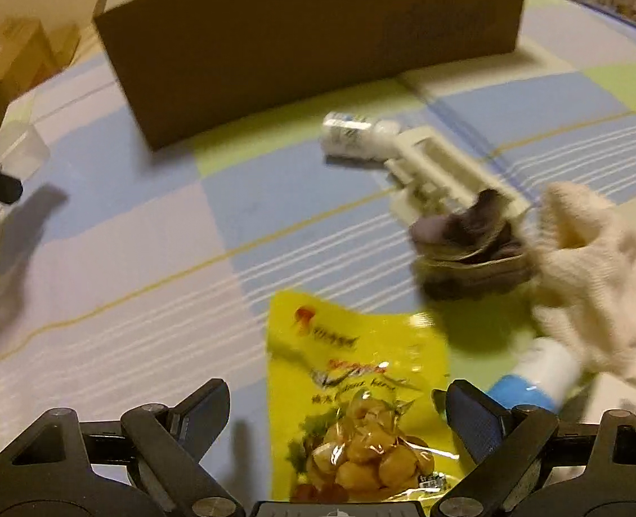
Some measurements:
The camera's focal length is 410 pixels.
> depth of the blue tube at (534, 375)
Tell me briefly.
The z-distance from the camera to the blue tube at (534, 375) is 140 millimeters.
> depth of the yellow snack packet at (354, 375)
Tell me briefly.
The z-distance from the camera to the yellow snack packet at (354, 375) is 161 millimeters.
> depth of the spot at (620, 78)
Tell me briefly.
The z-distance from the camera to the spot at (620, 78) is 308 millimeters.
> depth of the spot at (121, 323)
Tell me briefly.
The z-distance from the camera to the spot at (121, 323) is 199 millimeters.
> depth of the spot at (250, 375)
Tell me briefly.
The z-distance from the camera to the spot at (250, 375) is 176 millimeters.
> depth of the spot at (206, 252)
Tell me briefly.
The z-distance from the camera to the spot at (206, 252) is 222 millimeters.
